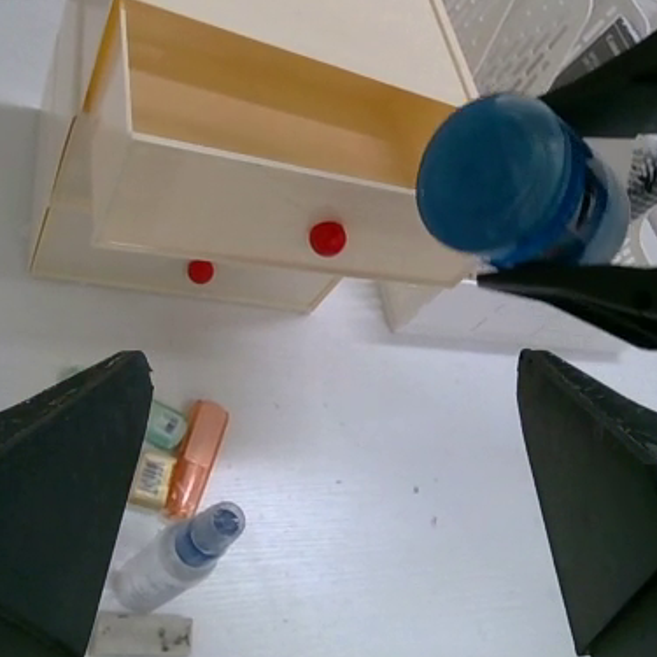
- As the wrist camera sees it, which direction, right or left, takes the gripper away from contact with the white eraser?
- right
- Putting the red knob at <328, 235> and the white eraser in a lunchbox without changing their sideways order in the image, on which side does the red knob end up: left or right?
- right
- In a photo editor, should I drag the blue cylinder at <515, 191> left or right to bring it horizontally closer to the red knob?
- left
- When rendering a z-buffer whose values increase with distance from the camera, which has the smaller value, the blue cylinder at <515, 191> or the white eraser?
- the blue cylinder
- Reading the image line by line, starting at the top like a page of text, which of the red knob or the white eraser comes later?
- the white eraser
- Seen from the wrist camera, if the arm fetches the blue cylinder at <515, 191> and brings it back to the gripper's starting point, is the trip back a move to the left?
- yes
